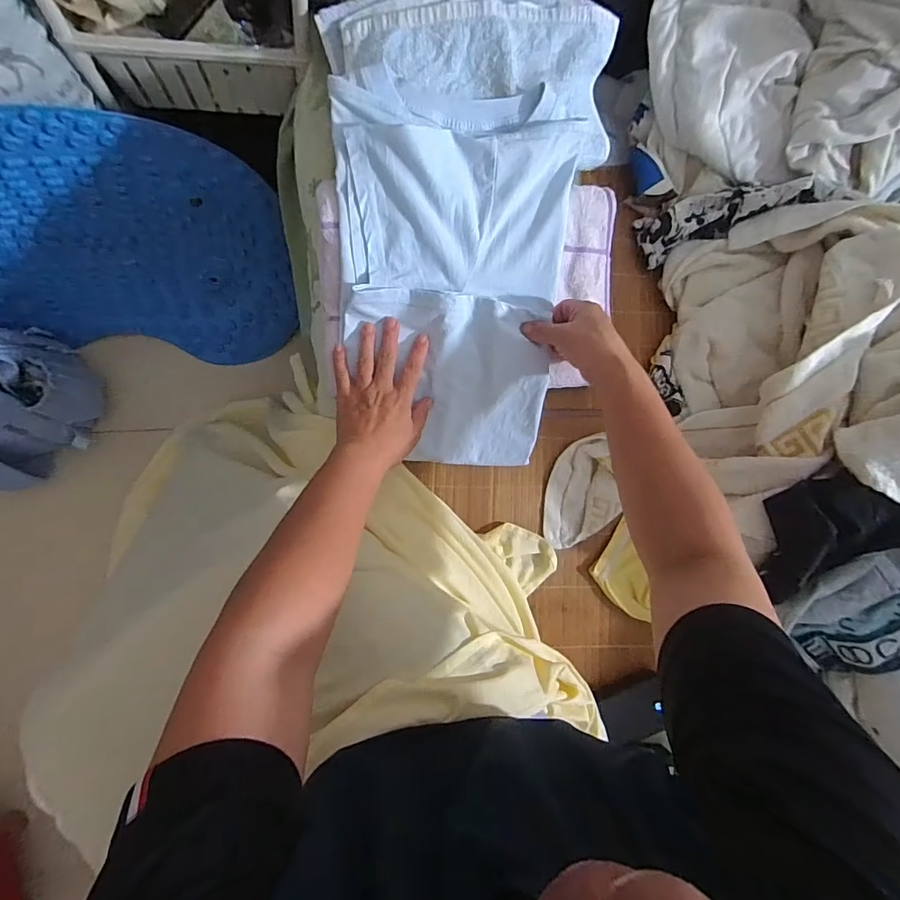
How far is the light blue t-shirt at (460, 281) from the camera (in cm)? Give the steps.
Opposite edges: (458, 99), (423, 462)
Actual span ≈ 40.5 cm
Span in the image = √((458 - 423)² + (462 - 99)²) = 365 px
Focal length ≈ 450 px
Depth = focal length · actual span / span in the image = 450 · 40.5 / 365 = 49.9 cm
